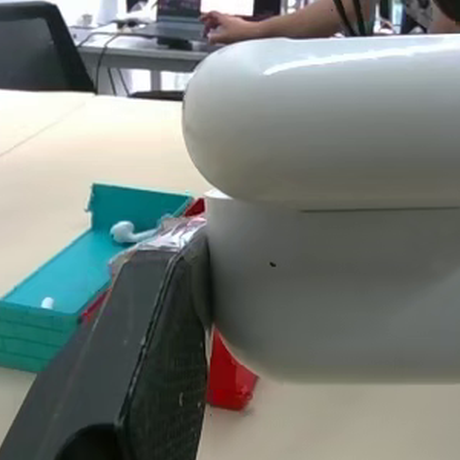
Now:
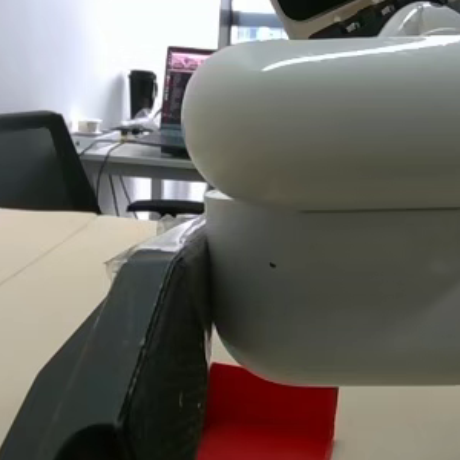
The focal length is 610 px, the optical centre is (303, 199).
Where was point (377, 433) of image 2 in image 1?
hidden
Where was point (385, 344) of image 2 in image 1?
moved
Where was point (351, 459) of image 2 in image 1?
hidden
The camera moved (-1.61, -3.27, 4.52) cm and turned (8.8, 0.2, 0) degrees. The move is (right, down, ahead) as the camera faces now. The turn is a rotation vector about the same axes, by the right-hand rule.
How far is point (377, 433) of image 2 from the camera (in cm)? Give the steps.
In image 1: hidden, so can't triangulate
Depth ≈ 34.7 cm
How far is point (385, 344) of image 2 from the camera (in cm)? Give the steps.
In image 1: it moved, so can't triangulate
Depth ≈ 8.8 cm
